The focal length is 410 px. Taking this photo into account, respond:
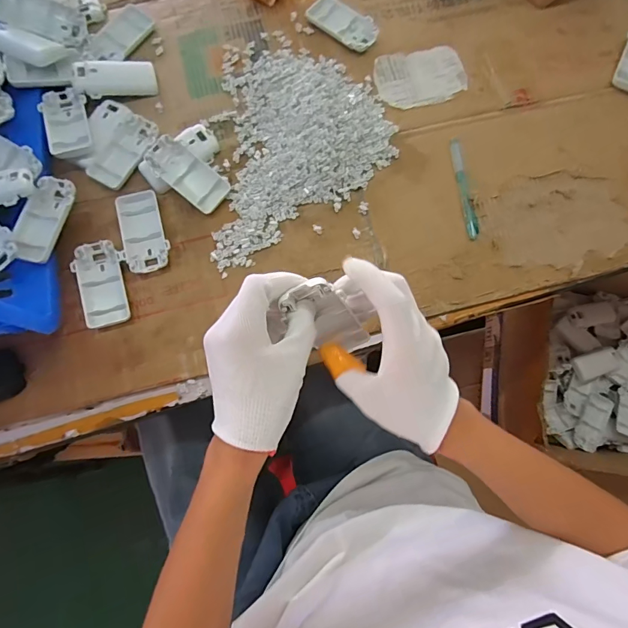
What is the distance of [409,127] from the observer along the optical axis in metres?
0.497

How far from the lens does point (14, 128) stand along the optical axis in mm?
474

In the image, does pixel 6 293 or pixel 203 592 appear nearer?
pixel 203 592

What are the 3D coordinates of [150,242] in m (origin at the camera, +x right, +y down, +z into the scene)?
(-0.185, -0.082, 0.472)

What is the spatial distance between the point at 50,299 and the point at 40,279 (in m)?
0.022

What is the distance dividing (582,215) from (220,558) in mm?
522

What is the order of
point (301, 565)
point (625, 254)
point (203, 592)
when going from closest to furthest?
point (203, 592), point (301, 565), point (625, 254)

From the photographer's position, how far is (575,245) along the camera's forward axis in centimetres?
46.5

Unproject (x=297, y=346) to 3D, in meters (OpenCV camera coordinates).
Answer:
(-0.012, 0.024, 0.301)

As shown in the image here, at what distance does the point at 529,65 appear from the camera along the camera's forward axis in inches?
20.28

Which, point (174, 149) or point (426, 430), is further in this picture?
point (174, 149)

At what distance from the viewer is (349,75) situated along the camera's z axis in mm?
516

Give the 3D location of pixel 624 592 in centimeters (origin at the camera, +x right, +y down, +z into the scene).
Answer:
(20.5, 18.3, 25.7)

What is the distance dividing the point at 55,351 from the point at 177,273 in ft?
0.497

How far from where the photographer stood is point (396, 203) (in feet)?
1.559

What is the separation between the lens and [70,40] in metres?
0.519

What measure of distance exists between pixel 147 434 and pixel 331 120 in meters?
0.451

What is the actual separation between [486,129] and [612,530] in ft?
1.438

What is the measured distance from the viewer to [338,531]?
0.424 m

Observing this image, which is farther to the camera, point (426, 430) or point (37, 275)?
point (37, 275)

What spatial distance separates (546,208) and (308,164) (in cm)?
29.0

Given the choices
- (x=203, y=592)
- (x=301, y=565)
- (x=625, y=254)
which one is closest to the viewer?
(x=203, y=592)

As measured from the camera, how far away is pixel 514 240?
46.5cm
